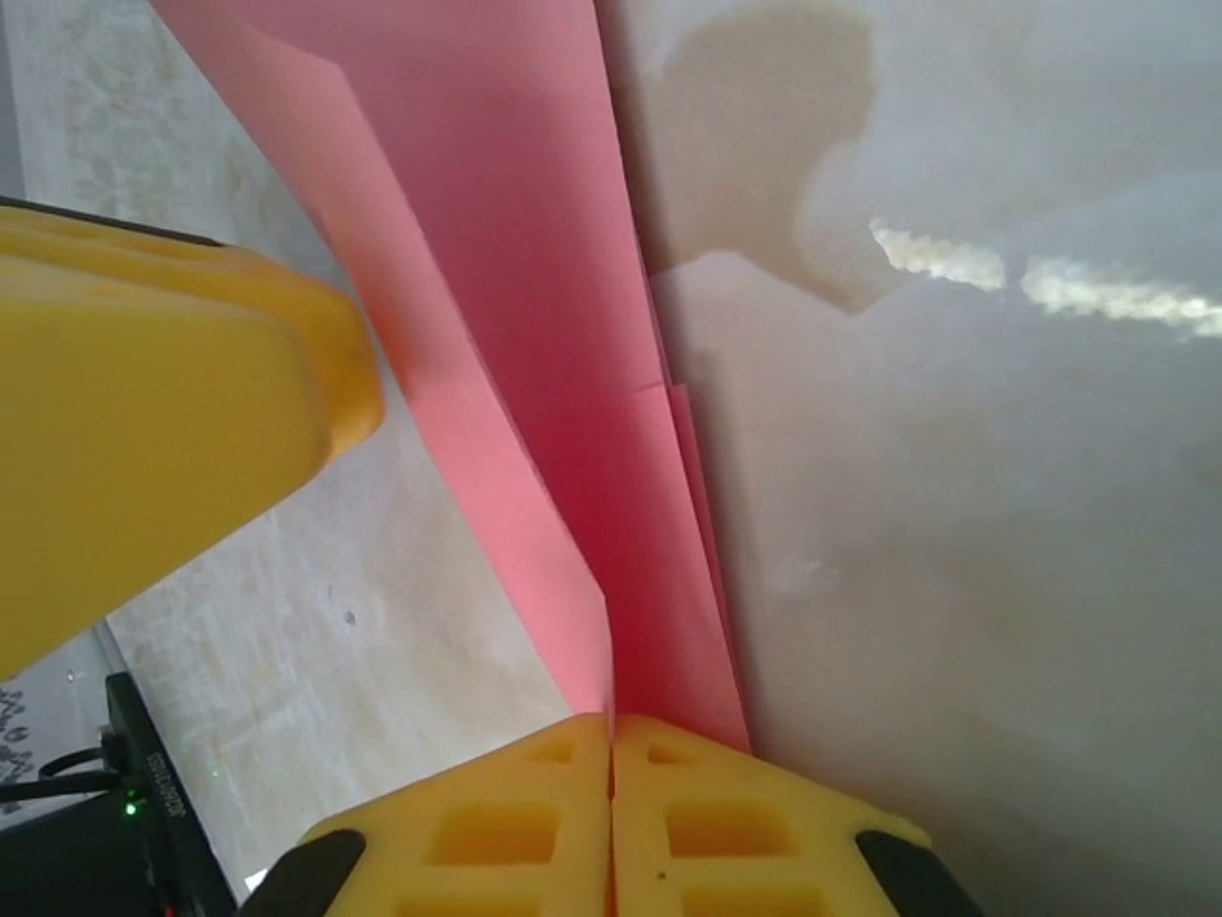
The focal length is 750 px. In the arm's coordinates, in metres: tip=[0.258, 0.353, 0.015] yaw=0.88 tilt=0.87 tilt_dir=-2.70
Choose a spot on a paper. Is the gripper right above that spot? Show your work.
Paper: at (440, 132)
Where the gripper would land: (646, 736)
Offset right in the image ≈ -0.018 m
Offset up in the image ≈ 0.076 m
Image right, in the arm's axes = (cos(yaw), sin(yaw)) = (cos(0.88), sin(0.88)) = (0.637, 0.771)
Image up, in the arm's axes = (-sin(yaw), cos(yaw)) = (-0.771, 0.637)
Move = offset right · image right + offset up · image up = -0.018 · (0.637, 0.771) + 0.076 · (-0.771, 0.637) = (-0.070, 0.035) m
New position = tip + move = (0.258, 0.353) + (-0.070, 0.035) = (0.188, 0.388) m
Distance to move = √((-0.070)² + 0.035²) = 0.078 m
Lined up (within 0.02 m)? 0.078 ≥ 0.02, so no
